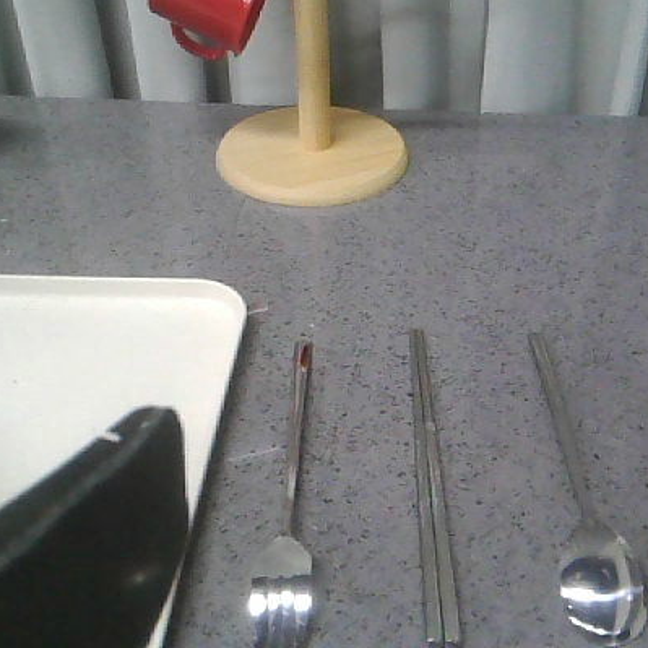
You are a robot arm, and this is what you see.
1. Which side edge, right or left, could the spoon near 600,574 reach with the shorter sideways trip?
Right.
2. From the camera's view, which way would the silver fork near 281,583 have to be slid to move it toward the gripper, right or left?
Right.
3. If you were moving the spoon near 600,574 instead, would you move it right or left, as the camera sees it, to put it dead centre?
Left.
